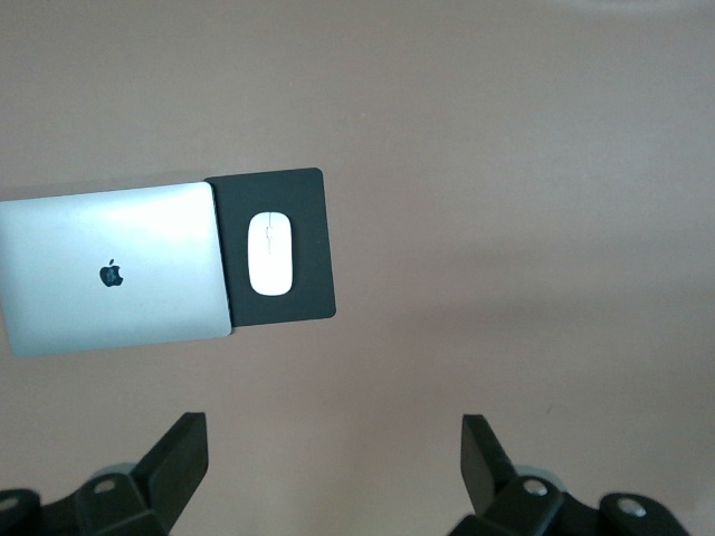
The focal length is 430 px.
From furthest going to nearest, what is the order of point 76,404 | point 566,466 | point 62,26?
1. point 566,466
2. point 76,404
3. point 62,26

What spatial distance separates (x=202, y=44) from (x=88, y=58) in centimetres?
14.7

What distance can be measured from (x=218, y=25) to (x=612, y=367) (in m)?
0.731

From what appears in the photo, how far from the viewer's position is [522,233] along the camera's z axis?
0.610 m

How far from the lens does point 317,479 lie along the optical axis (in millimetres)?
642

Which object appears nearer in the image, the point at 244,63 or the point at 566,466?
the point at 244,63

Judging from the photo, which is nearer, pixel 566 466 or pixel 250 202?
pixel 250 202

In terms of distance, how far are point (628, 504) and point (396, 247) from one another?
20.28 inches

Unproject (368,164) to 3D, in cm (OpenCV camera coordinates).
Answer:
(0.9, -14.7, 58.7)

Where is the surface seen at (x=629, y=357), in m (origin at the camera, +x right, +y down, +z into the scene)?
(0.401, 0.127, 0.641)

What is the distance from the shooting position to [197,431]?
0.143m

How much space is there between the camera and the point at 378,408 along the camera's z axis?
0.632 m

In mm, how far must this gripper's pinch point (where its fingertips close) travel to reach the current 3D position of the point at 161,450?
64

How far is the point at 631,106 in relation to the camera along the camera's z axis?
59.4 centimetres

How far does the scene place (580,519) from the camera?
100mm

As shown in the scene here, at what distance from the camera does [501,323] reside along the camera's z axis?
2.050 ft

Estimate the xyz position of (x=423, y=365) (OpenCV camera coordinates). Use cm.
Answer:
(9.1, 13.5, 62.7)

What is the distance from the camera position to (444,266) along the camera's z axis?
0.610 metres

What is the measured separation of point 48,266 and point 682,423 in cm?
94.4

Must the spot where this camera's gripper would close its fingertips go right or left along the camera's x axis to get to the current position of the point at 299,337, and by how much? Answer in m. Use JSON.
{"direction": "left", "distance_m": 0.076}

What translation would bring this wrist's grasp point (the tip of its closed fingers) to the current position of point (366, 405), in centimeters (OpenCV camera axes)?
(1.9, 13.2, 46.7)

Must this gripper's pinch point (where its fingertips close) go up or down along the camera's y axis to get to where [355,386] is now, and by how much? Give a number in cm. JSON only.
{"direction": "down", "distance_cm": 10.3}

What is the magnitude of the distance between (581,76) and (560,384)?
438 millimetres

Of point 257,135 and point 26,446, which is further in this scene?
point 26,446

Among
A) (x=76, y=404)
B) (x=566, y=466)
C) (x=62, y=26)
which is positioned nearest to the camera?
(x=62, y=26)

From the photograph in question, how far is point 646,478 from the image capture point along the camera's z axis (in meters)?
0.667

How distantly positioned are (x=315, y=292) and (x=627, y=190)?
464 mm
